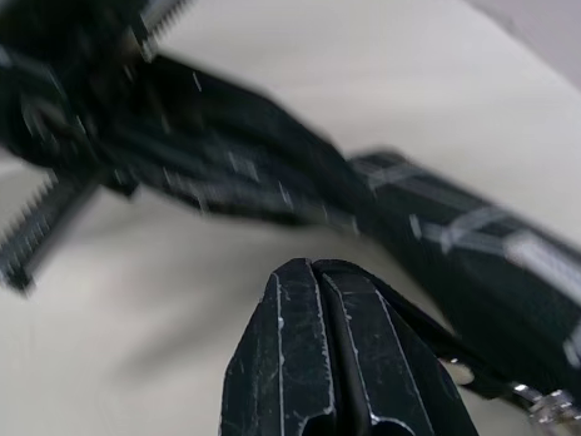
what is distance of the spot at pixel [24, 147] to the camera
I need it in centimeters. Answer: Approximately 13.8 centimeters.
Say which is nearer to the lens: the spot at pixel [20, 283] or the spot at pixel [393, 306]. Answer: The spot at pixel [393, 306], it seems.
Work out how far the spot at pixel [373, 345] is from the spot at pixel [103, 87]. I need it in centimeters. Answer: roughly 10.2 centimeters
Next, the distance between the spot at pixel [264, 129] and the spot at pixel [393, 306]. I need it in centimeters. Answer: Approximately 6.6 centimeters.
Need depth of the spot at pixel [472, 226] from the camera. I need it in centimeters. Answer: The camera is 14.2 centimeters from the spot at pixel [472, 226].
